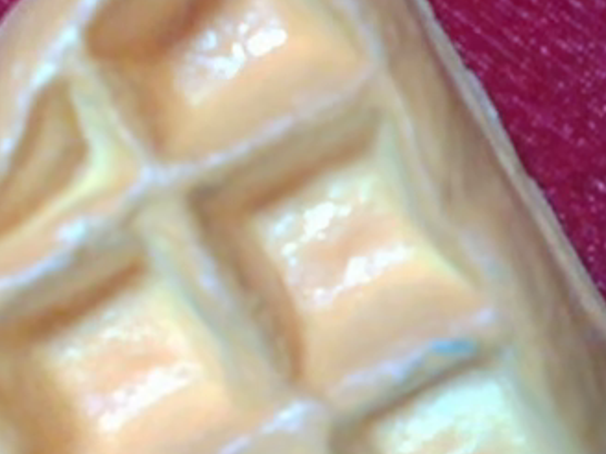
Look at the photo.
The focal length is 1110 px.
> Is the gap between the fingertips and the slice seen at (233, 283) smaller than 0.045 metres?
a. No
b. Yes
b. Yes
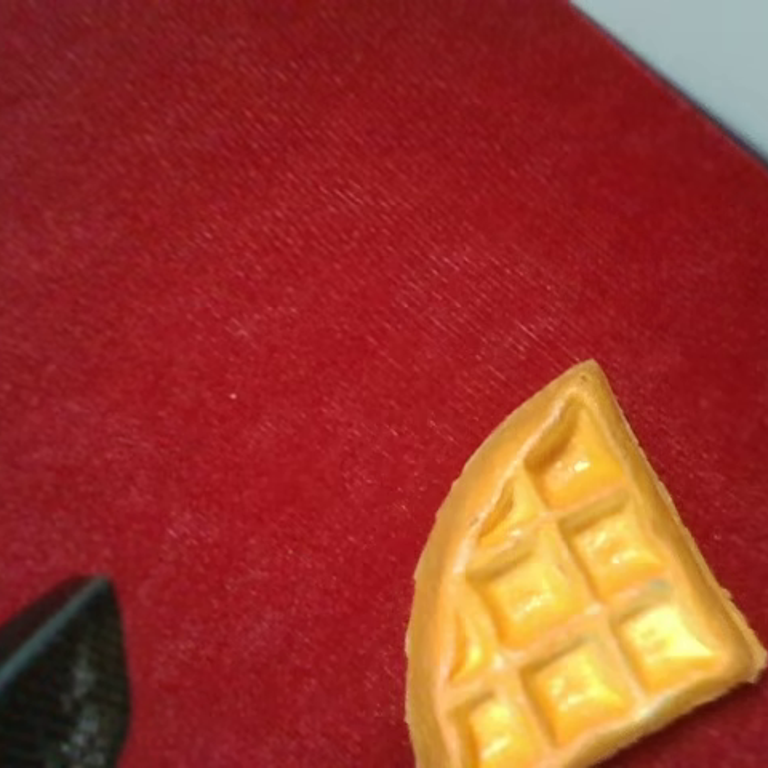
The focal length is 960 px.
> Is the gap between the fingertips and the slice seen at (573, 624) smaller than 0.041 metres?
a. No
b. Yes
a. No
